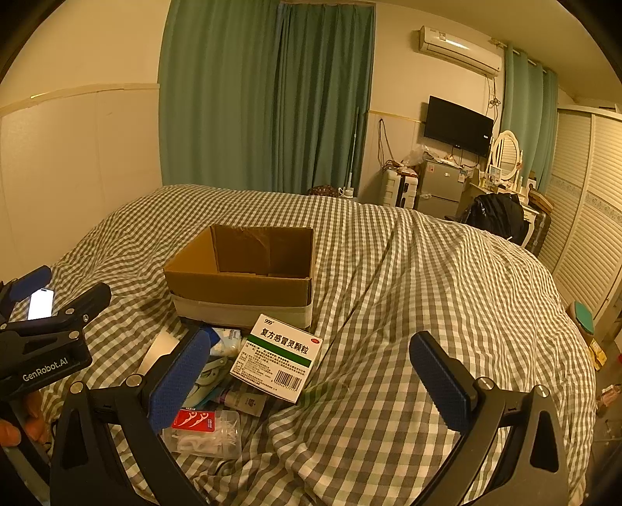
Depth reading at the white-and-green medicine carton? [cm] Answer in JSON.
=> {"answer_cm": 23.2}
Quick one: depth of the spot at pixel (203, 85)? [cm] Answer in JSON.
=> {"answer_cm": 97.3}
